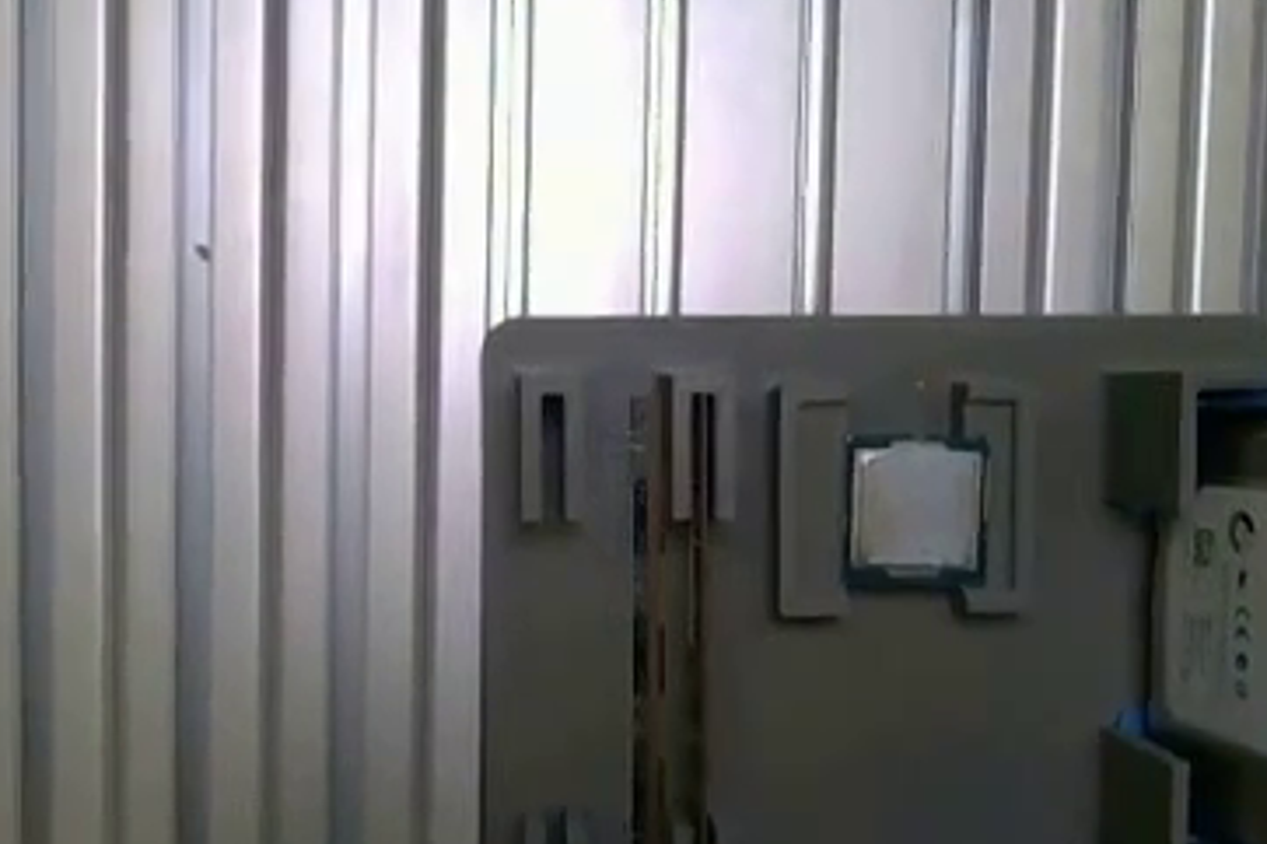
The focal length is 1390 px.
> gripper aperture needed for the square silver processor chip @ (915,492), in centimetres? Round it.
3
